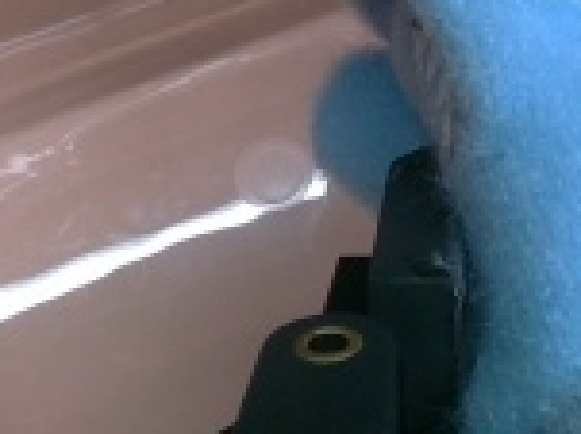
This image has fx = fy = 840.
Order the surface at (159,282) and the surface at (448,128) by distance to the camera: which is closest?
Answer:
The surface at (448,128).
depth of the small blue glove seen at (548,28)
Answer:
8.4 centimetres.
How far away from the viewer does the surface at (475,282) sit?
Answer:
8.1 centimetres.
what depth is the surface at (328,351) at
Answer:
7.6 centimetres.
